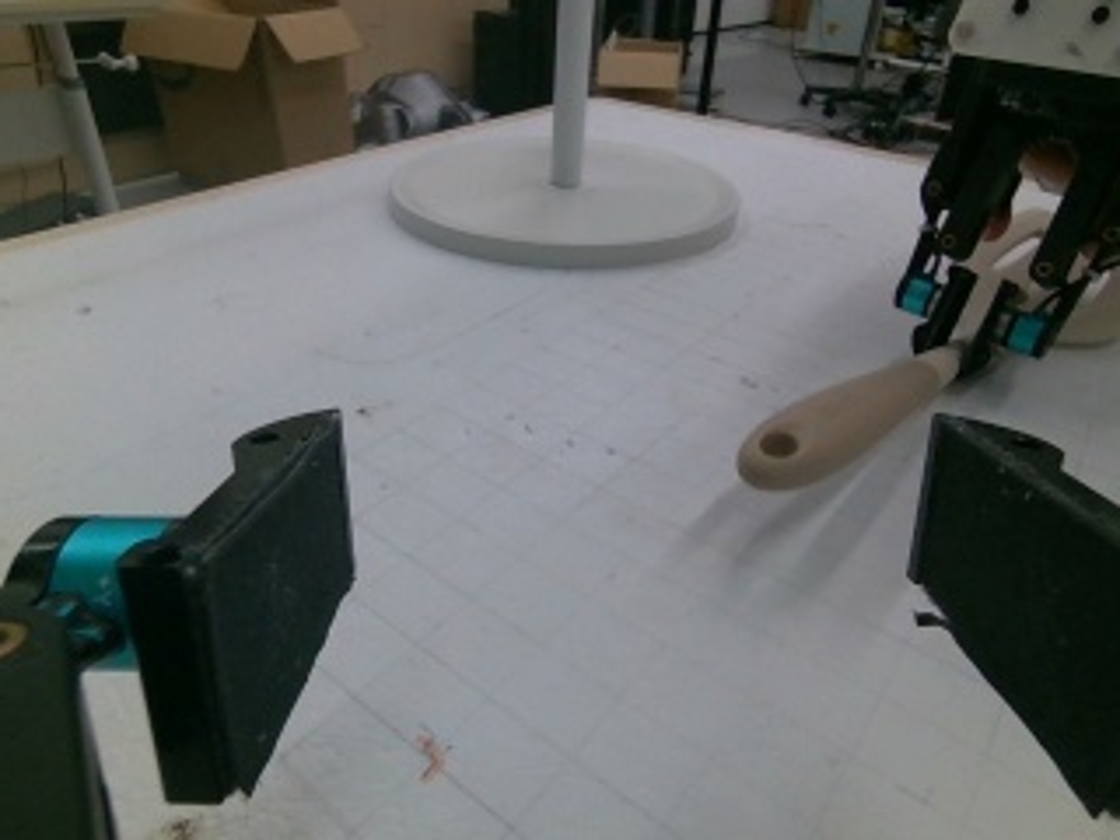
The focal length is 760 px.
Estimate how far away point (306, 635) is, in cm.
8.8
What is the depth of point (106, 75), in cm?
220.4
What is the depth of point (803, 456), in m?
0.215
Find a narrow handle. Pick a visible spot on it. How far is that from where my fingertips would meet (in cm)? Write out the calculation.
Where the fingertips would meet: pixel (621, 469), depth ≈ 11.4 cm
Narrow handle: pixel (820, 432), depth ≈ 22.1 cm
Forward = object depth − fingertip depth = 22.1 − 11.4 = 10.7 cm
Right of the fingertips ≈ 6.7 cm
Down from the fingertips ≈ -0.4 cm
Straight-line distance = √(forward² + right² + down²) = √(10.7² + 6.7² + (-0.4)²) = 12.6 cm
